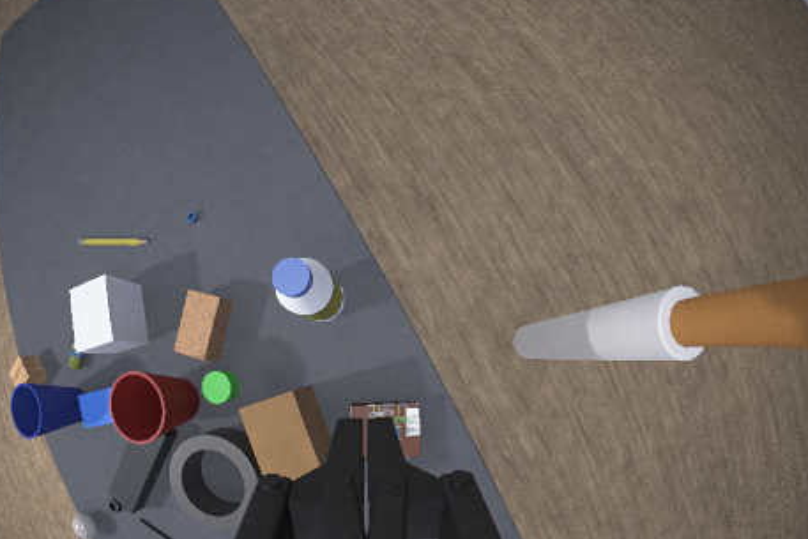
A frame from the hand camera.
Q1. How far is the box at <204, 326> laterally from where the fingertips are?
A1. 16.6 cm left.

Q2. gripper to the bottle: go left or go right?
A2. Left.

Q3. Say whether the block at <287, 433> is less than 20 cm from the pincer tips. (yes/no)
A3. No.

